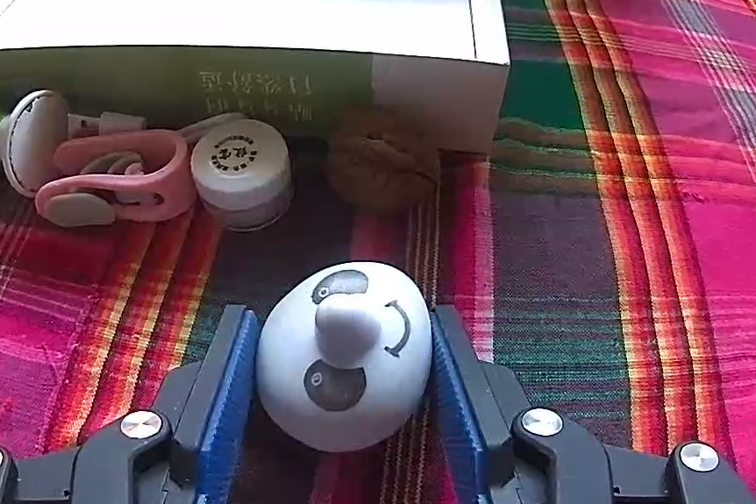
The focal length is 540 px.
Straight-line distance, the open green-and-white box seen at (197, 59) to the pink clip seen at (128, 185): 4 centimeters.
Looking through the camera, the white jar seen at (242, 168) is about 14 centimeters away.
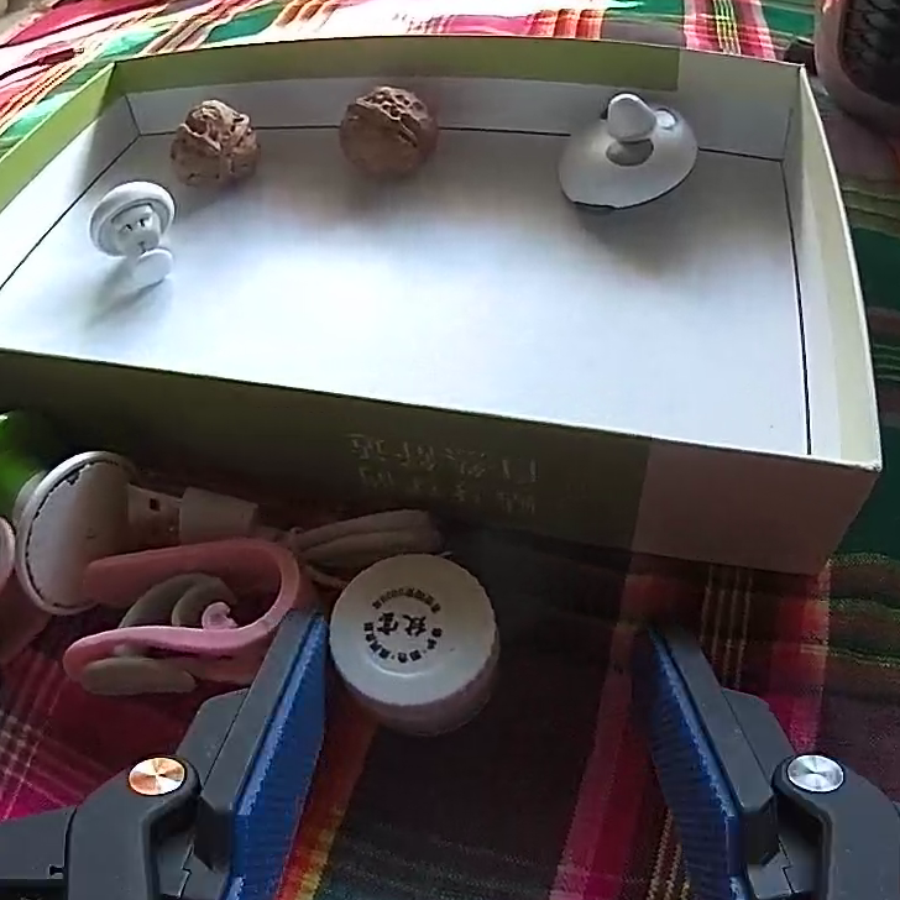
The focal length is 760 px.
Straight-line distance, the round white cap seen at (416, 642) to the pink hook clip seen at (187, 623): 4 centimeters.
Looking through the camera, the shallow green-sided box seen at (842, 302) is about 14 centimeters away.
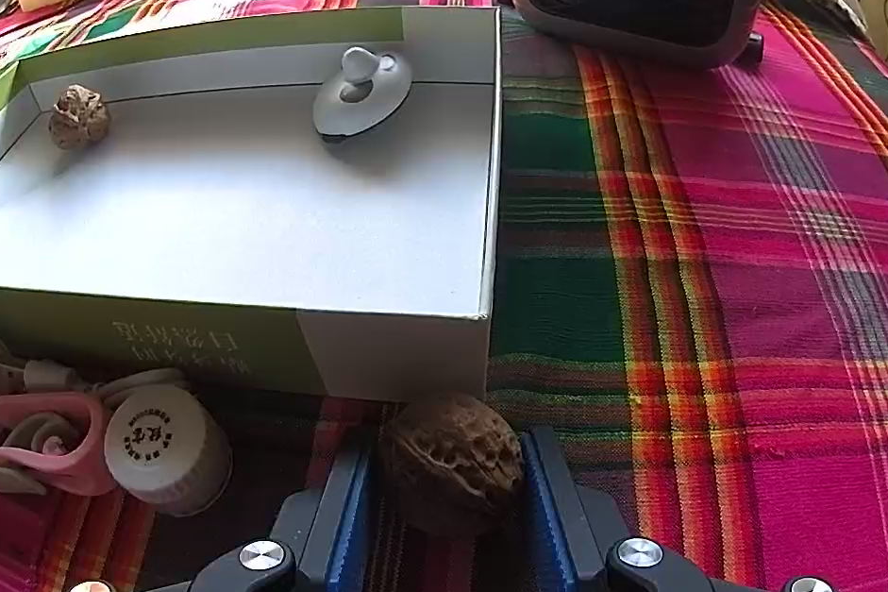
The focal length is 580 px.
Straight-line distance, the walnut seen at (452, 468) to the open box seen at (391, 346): 3 centimeters.
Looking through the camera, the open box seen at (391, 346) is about 12 centimeters away.
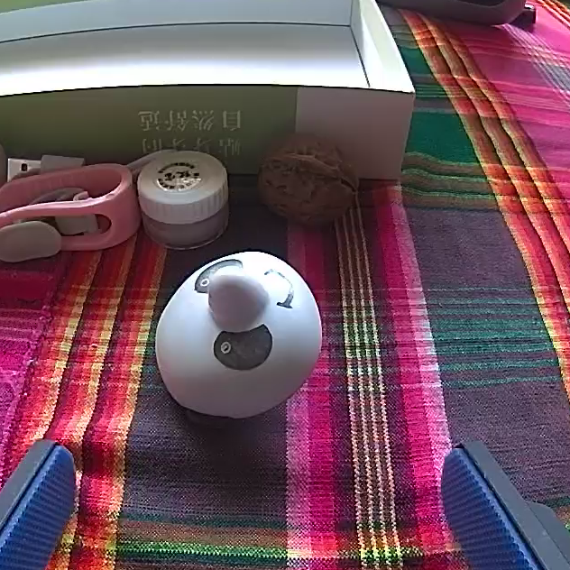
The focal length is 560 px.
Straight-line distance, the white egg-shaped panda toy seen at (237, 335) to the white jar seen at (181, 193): 5 centimeters.
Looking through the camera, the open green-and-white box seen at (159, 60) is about 25 centimeters away.
